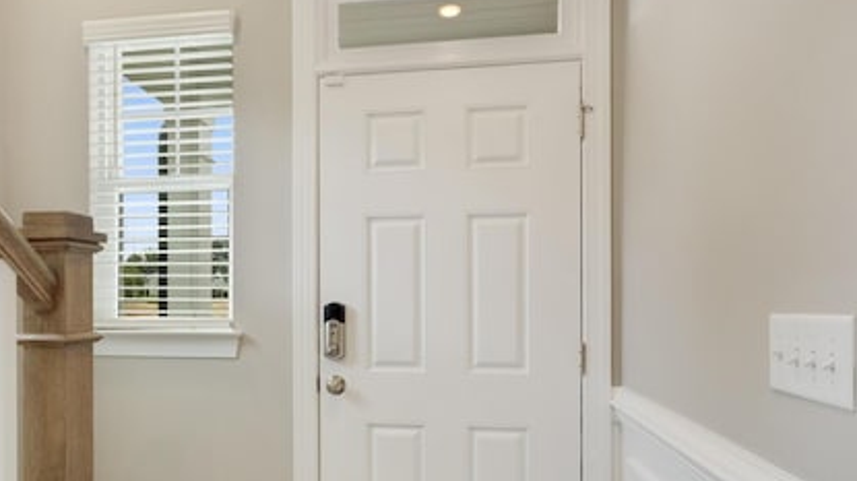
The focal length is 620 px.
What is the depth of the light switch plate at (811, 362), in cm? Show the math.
Edge pixels: (822, 313), (822, 404)
True size ≈ 14.1 cm
Size in pixels = 404 - 313 = 91 px
Depth = focal length * true size / size in pixels = 620 * 14.1 / 91 = 96.1 cm
